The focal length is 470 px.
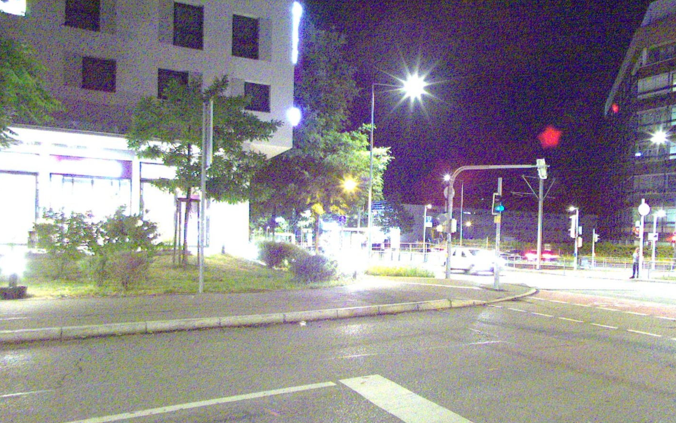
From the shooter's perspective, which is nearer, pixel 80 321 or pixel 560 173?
pixel 80 321

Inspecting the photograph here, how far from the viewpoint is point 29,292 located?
328 inches

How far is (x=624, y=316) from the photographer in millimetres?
9224

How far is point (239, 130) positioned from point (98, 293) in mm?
7524

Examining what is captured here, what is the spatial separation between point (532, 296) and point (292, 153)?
21052 mm

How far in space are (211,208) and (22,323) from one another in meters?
14.8

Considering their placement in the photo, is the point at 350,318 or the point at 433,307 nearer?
the point at 350,318

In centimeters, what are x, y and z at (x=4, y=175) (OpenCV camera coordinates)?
(-1260, -127, 1807)

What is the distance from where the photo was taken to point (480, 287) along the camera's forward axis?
44.5 ft

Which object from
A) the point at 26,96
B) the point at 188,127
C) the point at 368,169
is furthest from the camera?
the point at 368,169

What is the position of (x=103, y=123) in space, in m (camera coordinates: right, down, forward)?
(-8.14, -2.93, 16.72)

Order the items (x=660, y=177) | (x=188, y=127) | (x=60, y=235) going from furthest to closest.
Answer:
(x=660, y=177) → (x=188, y=127) → (x=60, y=235)

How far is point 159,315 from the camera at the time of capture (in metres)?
7.15

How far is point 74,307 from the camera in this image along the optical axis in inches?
286

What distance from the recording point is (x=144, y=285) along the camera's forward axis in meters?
9.61

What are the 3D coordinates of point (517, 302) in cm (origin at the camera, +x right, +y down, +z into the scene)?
(432, 210, 1114)

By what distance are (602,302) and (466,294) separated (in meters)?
3.27

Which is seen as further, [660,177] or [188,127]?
[660,177]

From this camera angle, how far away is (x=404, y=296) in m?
10.0

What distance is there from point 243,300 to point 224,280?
2.60 meters

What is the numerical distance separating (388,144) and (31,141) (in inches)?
842

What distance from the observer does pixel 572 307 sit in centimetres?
1036

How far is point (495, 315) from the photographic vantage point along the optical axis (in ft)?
29.4
